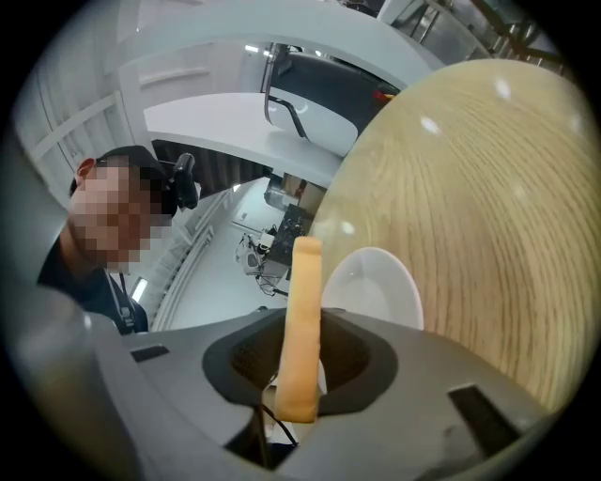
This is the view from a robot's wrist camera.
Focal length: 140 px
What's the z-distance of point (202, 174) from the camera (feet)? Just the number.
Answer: 6.0
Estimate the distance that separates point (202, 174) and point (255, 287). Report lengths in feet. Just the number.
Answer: 7.8
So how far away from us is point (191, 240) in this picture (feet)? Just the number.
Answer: 7.4
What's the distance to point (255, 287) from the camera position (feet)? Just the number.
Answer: 9.3
